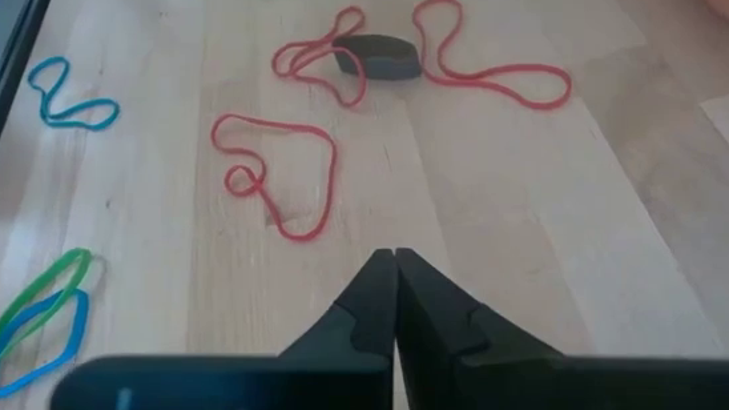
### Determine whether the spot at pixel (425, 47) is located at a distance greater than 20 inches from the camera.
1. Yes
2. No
2.

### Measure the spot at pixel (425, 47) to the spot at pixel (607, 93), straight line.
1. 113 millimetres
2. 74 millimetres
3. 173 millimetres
1.

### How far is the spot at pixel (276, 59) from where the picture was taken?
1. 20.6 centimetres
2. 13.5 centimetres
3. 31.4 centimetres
3.

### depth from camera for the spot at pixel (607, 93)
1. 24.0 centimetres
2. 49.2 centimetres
1.

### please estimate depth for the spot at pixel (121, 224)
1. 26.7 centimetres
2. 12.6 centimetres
1.

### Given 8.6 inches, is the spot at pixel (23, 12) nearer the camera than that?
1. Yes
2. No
2.

